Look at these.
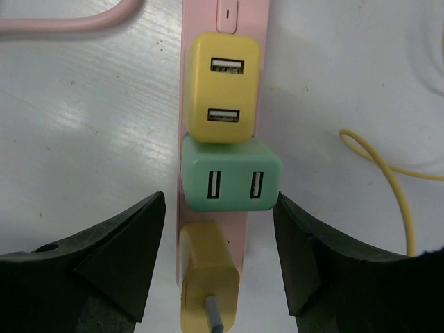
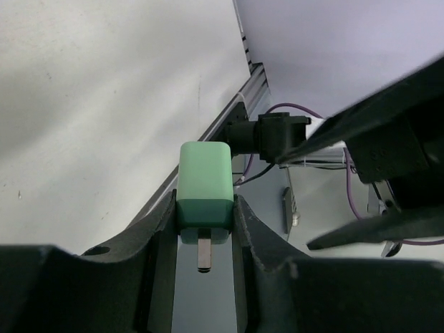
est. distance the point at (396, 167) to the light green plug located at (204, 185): 146mm
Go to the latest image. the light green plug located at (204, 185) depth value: 128mm
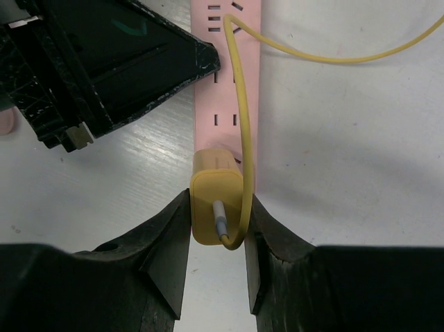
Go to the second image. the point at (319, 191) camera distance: 1038mm
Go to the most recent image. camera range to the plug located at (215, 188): 135mm
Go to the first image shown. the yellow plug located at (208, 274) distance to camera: 127mm
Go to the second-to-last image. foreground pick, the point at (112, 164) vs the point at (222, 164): The point at (222, 164)
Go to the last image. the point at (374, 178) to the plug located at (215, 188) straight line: 152mm
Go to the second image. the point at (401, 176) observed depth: 198mm
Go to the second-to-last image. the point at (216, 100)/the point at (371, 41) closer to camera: The point at (216, 100)
